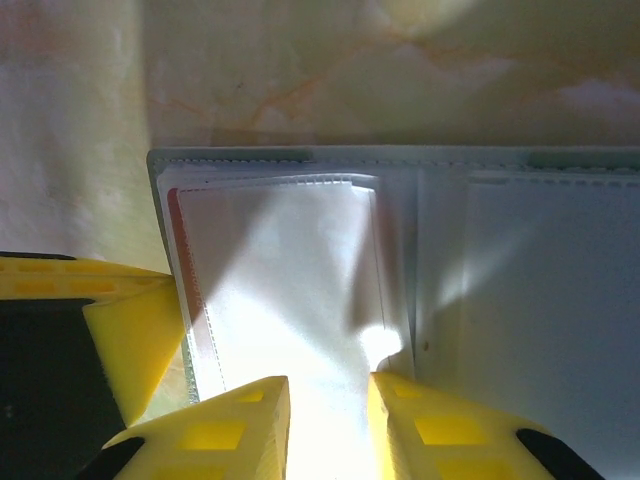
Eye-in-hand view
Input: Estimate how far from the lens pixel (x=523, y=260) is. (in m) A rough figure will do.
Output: Somewhere near 0.07 m.
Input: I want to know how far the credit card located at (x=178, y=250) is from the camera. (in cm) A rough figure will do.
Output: Roughly 11 cm.
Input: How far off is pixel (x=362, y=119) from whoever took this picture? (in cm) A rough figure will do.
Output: It's about 8 cm away.
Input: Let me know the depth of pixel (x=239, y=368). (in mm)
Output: The camera is 114 mm from pixel (x=239, y=368).
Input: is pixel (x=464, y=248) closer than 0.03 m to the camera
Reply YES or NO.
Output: NO.
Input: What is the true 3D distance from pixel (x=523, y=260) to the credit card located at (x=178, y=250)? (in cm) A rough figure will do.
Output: Estimated: 8 cm.
